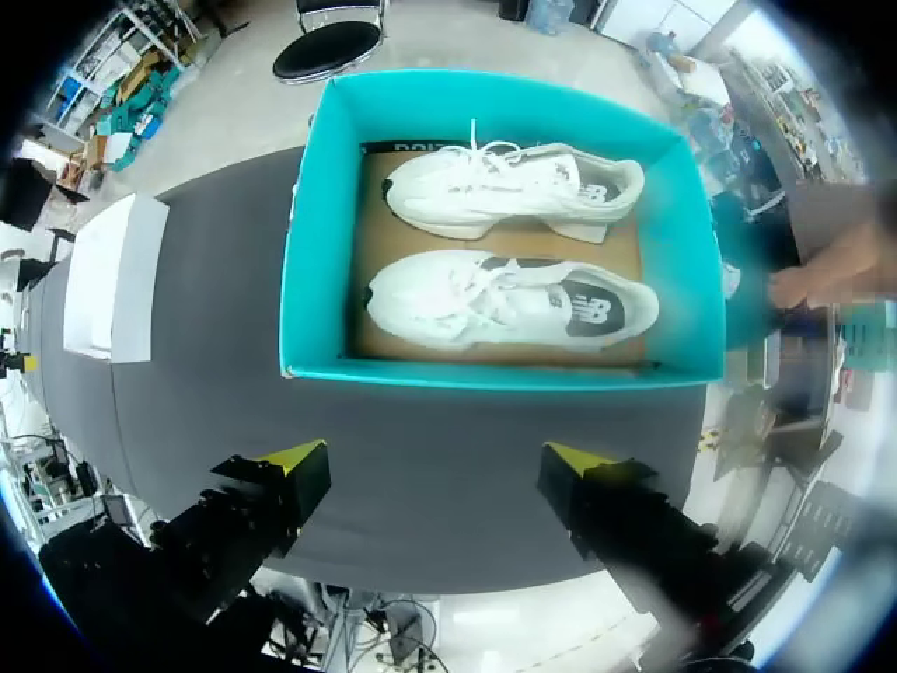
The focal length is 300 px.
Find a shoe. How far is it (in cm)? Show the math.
Pixel: (446, 300)
Edge pixels: (512, 260), (512, 342)
Size in the image = 342 - 260 = 82 px
True size ≈ 7.7 cm
Distance = focal length × true size / size in the image = 300 × 7.7 / 82 = 28.2 cm
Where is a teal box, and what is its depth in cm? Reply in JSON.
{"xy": [402, 104], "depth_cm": 24.0}
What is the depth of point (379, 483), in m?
0.35
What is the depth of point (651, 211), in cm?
29.7
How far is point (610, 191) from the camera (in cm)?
28.3
